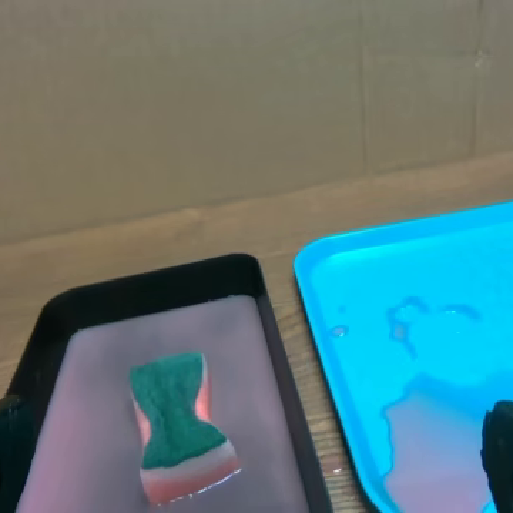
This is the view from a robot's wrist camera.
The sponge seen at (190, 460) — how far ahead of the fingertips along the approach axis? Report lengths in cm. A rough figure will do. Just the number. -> 11
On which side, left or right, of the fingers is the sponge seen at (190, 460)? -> left
